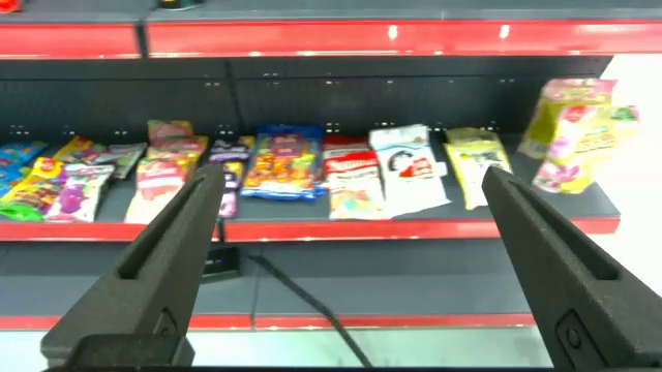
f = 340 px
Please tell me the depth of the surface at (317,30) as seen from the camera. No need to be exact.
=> Roughly 0.41 metres from the viewpoint.
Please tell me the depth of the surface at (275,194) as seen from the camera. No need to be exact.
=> Roughly 0.73 metres from the viewpoint.
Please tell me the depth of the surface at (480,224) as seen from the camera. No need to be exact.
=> Roughly 0.72 metres from the viewpoint.
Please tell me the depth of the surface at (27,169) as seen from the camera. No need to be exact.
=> Roughly 0.83 metres from the viewpoint.
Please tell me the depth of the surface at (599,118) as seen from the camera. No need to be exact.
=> Roughly 0.68 metres from the viewpoint.
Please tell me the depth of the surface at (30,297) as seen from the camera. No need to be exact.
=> Roughly 1.04 metres from the viewpoint.
